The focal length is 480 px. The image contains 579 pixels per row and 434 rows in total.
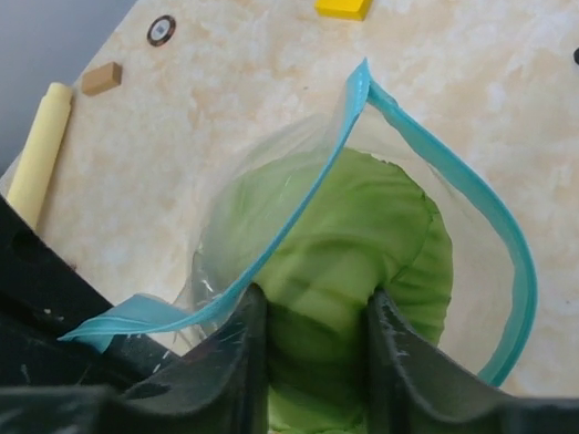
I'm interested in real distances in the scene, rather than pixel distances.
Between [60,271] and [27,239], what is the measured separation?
0.01 meters

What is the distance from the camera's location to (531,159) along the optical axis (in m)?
0.32

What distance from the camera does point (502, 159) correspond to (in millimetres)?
331

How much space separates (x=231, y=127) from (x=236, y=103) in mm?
26

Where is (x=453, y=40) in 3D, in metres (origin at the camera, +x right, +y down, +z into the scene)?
(0.133, -0.144, 0.380)

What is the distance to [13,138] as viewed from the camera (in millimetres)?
686

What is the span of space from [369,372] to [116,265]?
41.3 centimetres

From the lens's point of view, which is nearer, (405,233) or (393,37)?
(405,233)

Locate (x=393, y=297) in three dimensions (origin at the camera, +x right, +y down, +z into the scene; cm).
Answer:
(3.0, 2.3, 13.6)

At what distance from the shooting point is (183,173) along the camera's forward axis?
0.48 metres

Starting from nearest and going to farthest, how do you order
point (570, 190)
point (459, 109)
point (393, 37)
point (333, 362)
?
1. point (333, 362)
2. point (570, 190)
3. point (459, 109)
4. point (393, 37)

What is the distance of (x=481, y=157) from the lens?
33.9 cm

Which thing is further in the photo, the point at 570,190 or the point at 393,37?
the point at 393,37

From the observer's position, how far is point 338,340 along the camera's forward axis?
0.12m

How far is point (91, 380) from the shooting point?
4.66 inches

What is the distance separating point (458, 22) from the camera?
38.2cm

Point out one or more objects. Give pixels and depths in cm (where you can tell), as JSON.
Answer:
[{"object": "cabbage", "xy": [355, 227], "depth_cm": 13.2}, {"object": "yellow block", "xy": [342, 1], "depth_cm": 43.4}, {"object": "zipper", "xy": [520, 260]}]

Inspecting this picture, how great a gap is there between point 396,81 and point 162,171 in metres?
0.25
